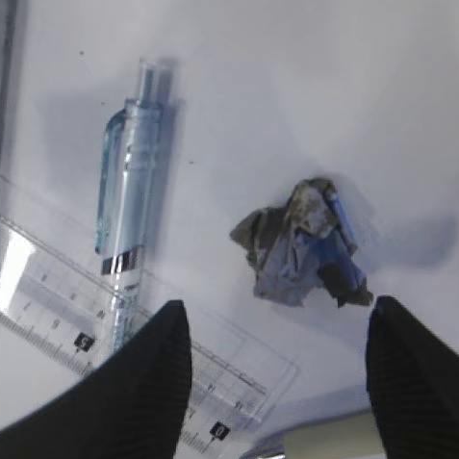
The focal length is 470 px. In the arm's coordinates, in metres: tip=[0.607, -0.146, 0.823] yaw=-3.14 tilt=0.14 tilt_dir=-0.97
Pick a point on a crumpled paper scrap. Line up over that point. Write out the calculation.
Crumpled paper scrap: at (301, 243)
Spot straight below the gripper: (277, 293)
Error right in the image ≈ 0.007 m
Error up in the image ≈ 0.013 m
Image right, in the arm's axes = (cos(yaw), sin(yaw)) = (cos(-3.14), sin(-3.14)) = (-1.000, -0.002)
Image up, in the arm's axes = (-sin(yaw), cos(yaw)) = (0.002, -1.000)
Move = error right × image right + error up × image up = 0.007 × (-1.000, -0.002) + 0.013 × (0.002, -1.000) = (-0.007, -0.013) m
Target = tip + move = (0.607, -0.146) + (-0.007, -0.013) = (0.600, -0.159) m
Length of the move = √((-0.007)² + (-0.013)²) = 0.015 m
Lined up already (within 0.02 m)? 0.015 < 0.02, so yes
